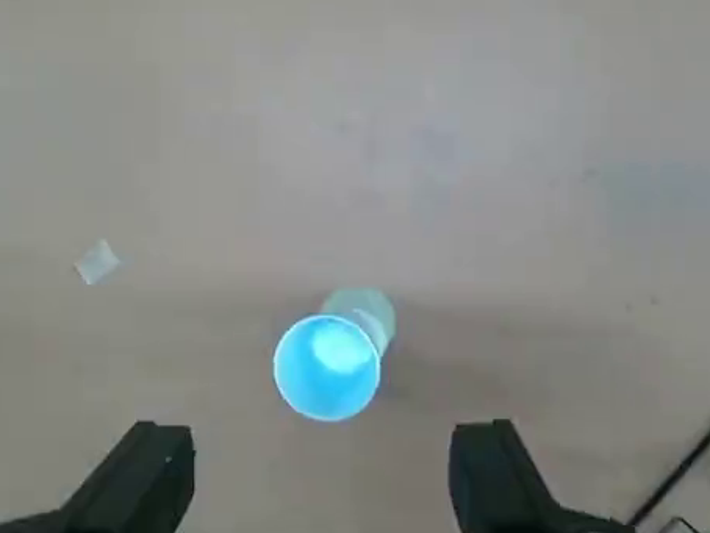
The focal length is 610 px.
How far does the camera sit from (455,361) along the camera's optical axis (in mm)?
597

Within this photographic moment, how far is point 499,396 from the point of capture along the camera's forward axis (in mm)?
598

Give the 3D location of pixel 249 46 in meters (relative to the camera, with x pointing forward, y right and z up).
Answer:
(0.572, -0.101, 0.211)

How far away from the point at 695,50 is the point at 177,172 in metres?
0.504

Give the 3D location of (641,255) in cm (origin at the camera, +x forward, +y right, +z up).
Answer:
(57.4, 27.5, 1.1)

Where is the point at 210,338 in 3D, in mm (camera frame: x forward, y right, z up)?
(608, -144, -71)

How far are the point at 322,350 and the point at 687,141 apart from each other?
39.2 centimetres

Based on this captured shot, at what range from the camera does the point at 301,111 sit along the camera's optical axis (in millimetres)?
576

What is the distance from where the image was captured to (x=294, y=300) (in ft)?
1.964

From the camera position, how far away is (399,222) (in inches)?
22.97

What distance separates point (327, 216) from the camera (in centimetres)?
58.7

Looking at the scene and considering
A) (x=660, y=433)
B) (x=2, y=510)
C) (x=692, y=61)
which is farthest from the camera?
(x=2, y=510)

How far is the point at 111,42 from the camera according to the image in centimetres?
57.9

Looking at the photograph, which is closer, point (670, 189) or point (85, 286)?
point (670, 189)

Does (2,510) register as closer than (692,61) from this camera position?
No

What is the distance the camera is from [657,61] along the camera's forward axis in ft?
1.808

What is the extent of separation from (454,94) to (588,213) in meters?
0.171

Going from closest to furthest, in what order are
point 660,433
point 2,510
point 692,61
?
point 692,61, point 660,433, point 2,510

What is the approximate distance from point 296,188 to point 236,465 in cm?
28.7

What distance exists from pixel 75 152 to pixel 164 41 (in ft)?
0.461

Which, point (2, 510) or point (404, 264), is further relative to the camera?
point (2, 510)

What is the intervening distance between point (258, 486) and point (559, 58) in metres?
0.514

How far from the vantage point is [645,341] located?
1.914 ft
